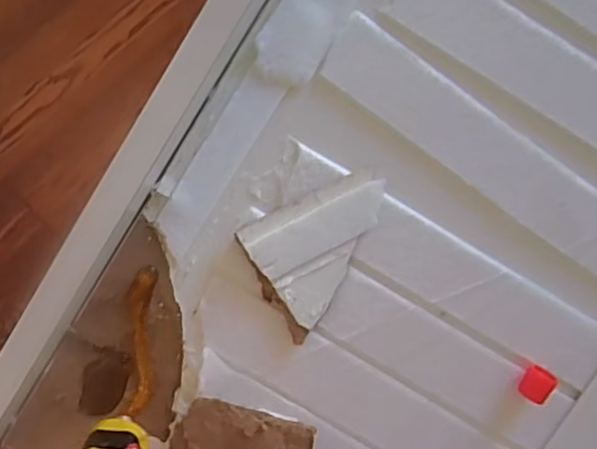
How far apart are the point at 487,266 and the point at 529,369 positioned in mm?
47

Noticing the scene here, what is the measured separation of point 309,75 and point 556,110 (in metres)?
0.101

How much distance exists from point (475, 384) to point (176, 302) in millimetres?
132

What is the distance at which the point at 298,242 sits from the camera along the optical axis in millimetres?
248

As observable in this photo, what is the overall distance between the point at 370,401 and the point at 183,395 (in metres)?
0.080

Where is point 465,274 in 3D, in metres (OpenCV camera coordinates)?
(0.069, 0.020, 0.261)

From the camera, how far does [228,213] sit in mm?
249

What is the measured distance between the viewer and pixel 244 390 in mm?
264

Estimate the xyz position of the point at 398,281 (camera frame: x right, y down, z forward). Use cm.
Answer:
(4.1, 2.3, 26.1)

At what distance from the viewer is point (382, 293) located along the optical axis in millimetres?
261

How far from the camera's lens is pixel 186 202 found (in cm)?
24.5

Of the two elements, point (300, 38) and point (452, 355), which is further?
point (452, 355)

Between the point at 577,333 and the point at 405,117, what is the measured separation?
11.9cm

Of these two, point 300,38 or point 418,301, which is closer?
point 300,38

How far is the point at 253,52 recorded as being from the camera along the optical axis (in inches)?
9.24

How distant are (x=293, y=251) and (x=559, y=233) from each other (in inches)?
4.35

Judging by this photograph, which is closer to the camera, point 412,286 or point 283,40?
point 283,40

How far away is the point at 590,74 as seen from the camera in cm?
25.0

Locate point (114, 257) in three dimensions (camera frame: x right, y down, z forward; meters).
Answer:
(-0.078, 0.014, 0.251)

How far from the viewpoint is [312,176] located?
24.7 cm

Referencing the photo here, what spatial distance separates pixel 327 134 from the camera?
24.8cm
